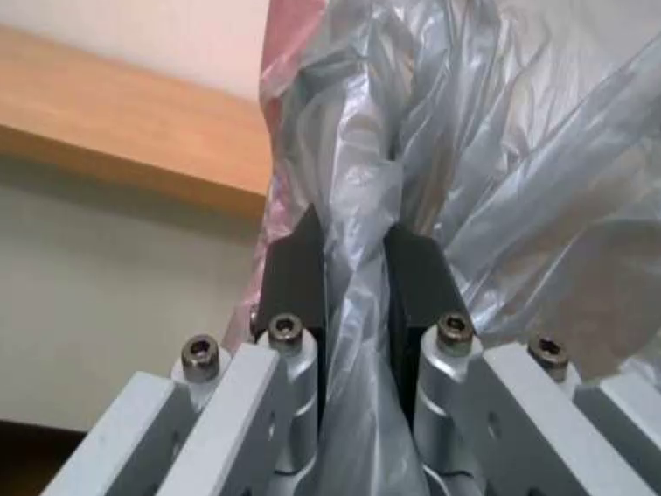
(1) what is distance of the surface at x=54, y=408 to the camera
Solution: 27.6 centimetres from the camera.
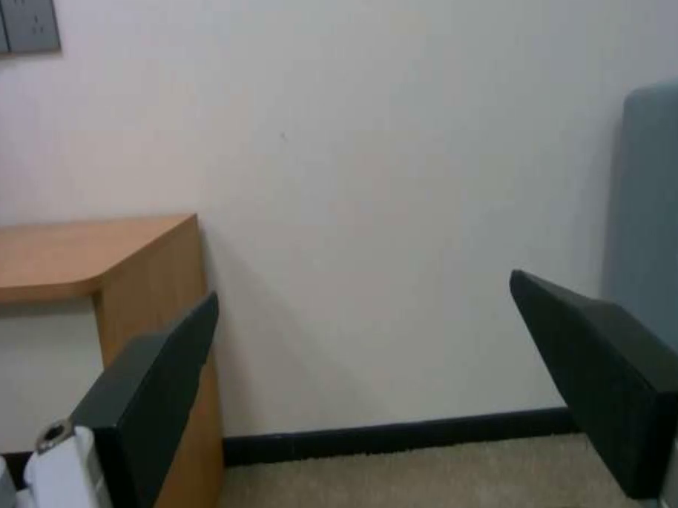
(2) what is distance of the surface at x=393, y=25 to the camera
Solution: 65.9 centimetres from the camera.
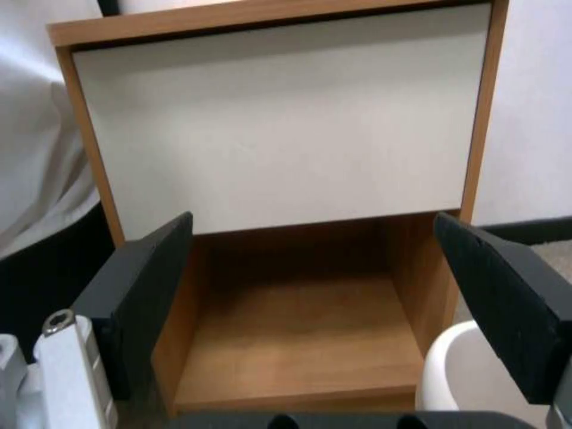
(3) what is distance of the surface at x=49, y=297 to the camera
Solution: 30.8 centimetres from the camera.
